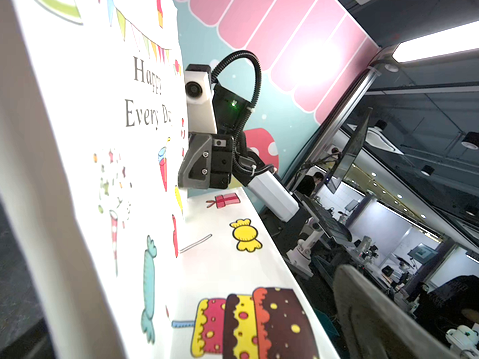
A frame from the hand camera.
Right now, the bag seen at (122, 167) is 6.0 cm from the gripper tips.
